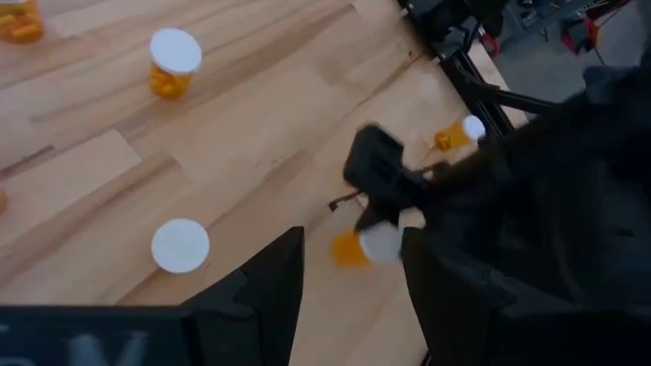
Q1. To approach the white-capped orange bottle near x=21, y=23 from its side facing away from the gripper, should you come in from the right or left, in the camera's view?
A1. Left

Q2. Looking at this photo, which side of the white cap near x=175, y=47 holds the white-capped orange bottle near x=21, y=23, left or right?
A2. Left

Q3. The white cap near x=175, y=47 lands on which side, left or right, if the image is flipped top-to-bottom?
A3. Left

